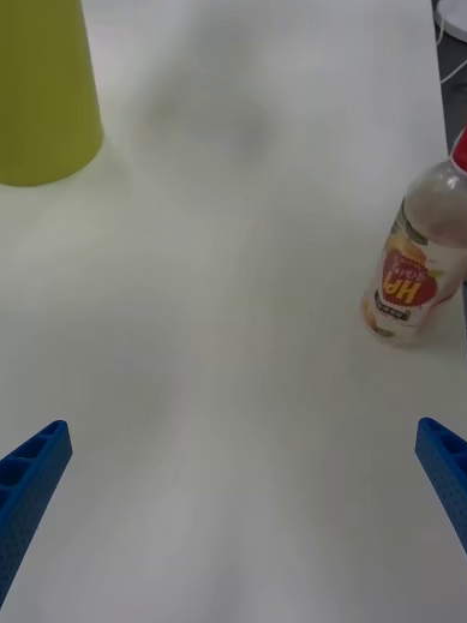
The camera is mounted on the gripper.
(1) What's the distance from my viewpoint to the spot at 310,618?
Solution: 318 mm
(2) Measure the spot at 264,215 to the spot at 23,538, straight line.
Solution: 438 mm
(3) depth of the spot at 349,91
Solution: 633 mm
